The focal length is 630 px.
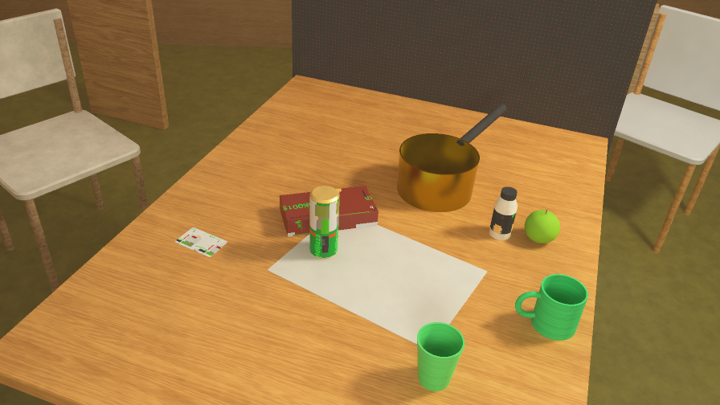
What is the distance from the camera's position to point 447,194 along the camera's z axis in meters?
1.299

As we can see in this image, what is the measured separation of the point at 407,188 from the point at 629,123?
1620 millimetres

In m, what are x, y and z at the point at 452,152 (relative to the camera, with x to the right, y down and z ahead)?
(0.206, -0.113, 1.417)

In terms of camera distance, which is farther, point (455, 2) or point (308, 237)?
point (455, 2)

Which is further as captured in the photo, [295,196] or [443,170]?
[443,170]

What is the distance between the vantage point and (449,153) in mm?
1422

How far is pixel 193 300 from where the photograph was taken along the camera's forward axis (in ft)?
3.544

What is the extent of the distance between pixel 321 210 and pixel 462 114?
71.9 cm

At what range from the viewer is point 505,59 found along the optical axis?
1.608 metres

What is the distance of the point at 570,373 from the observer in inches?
39.05

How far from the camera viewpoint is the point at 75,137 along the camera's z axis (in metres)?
2.263

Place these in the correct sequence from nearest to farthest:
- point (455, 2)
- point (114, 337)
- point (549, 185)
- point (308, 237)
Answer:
point (114, 337), point (308, 237), point (549, 185), point (455, 2)

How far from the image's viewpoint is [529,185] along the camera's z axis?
4.684ft

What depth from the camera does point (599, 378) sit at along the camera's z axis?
207.6cm

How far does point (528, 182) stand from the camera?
4.710ft

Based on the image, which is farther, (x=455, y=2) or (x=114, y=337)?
(x=455, y=2)

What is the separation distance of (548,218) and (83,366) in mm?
856

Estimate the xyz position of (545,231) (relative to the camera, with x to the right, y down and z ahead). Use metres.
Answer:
(0.357, 0.055, 1.217)

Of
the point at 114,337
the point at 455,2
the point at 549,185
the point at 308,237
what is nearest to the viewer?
the point at 114,337

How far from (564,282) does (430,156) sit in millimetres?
477

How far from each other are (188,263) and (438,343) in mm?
484

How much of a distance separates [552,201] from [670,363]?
1132 millimetres

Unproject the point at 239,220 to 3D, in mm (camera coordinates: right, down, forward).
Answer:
(-241, 36, 1267)
